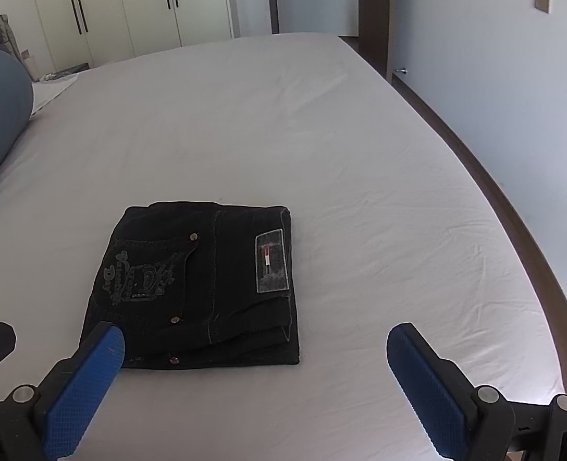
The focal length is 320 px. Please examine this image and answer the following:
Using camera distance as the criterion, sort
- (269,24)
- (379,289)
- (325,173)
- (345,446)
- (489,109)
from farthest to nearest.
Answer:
(269,24), (489,109), (325,173), (379,289), (345,446)

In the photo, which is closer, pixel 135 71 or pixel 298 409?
pixel 298 409

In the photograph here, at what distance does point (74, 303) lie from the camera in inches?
14.99

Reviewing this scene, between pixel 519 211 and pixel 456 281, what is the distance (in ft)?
3.869

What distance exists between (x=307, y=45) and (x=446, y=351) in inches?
50.33

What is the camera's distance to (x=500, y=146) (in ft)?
4.060

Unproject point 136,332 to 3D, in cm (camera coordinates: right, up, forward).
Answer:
(-16.4, -11.5, 32.5)

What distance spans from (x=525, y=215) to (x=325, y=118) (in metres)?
1.094

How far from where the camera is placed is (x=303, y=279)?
40.5 centimetres

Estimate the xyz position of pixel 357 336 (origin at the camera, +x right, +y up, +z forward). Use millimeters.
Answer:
(86, -119, 347)

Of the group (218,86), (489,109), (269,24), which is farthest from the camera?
(269,24)

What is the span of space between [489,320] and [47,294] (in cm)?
62.1

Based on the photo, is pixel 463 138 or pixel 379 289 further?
pixel 463 138

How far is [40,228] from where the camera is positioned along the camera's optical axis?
0.495 metres

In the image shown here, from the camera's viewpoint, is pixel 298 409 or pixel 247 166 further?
pixel 247 166

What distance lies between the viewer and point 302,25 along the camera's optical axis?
9.095 feet

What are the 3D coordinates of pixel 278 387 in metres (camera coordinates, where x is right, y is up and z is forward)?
(-0.003, -0.164, 0.310)

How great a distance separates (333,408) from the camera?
29.2cm

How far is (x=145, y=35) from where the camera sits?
189.8cm

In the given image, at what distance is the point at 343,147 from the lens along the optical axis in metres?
0.612

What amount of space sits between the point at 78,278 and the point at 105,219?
131 mm

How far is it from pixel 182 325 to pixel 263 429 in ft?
0.472

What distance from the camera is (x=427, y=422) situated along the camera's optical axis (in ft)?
0.270
